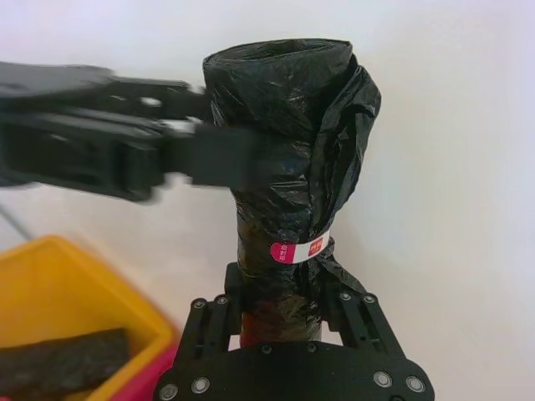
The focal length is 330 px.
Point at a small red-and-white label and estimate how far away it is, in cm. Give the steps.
Pixel: (299, 250)
Endpoints: (271, 256), (327, 243)
Size in pixels = sqrt((327 - 271)^2 + (256 - 243)^2) = 57 px
Physical size ≈ 2.6 cm
Distance from the camera = focal length * physical size / size in pixels = 330 * 2.6 / 57 = 15.1 cm
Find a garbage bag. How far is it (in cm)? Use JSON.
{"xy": [287, 168], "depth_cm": 11.7}
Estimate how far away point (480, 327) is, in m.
0.18
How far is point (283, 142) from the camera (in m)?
0.12
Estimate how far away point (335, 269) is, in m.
0.15
